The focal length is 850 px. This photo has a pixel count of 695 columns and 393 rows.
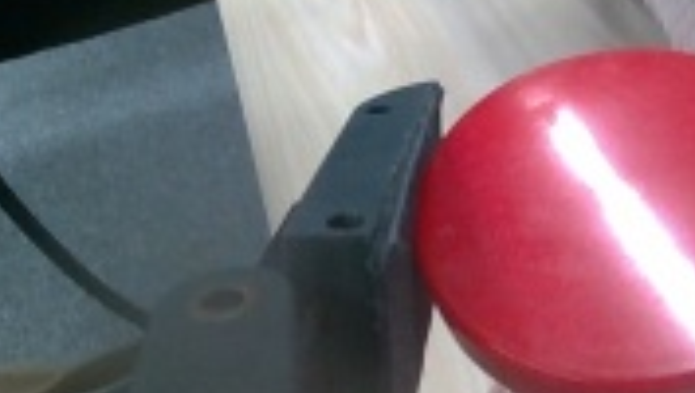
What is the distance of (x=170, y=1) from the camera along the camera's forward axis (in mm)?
1533

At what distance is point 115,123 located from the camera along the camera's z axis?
1.70m

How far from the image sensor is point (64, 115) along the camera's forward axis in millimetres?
1756

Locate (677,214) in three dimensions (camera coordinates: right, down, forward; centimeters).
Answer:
(3.1, 0.2, 7.7)

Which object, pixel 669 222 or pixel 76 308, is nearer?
pixel 669 222

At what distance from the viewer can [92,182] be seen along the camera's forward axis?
5.222 feet

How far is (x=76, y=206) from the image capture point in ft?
5.11

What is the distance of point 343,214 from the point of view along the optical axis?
0.256ft

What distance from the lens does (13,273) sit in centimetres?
148.5

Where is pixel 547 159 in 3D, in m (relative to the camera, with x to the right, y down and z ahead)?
(0.020, -0.004, 0.085)

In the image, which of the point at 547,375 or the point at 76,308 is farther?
the point at 76,308

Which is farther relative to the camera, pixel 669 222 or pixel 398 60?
pixel 398 60

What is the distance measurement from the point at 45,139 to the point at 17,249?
0.28 metres

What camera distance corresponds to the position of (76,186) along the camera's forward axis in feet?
5.24

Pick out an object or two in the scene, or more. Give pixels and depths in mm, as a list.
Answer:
- red cap (634,218): 78 mm

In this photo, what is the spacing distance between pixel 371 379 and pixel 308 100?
1.241 ft

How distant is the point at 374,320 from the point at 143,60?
182.0 cm

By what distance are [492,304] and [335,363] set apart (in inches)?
0.57
